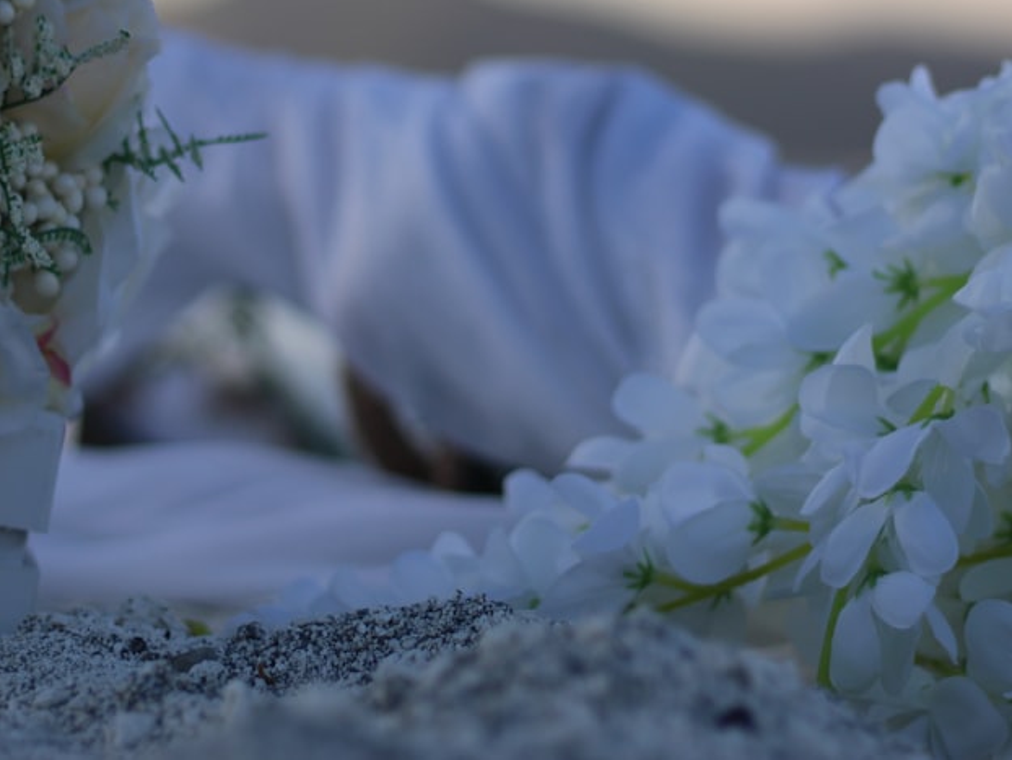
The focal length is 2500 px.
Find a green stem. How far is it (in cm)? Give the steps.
Pixel: (729, 581)
Edges: (661, 604), (811, 550)
Apparent size = √((811 − 661)² + (604 − 550)²) = 159 px
Actual size ≈ 4.5 cm
Distance = focal length × actual size / apparent size = 2500 × 4.5 / 159 = 70.8 cm
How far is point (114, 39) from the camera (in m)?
0.70
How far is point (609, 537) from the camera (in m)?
0.69
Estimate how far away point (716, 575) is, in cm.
69.4
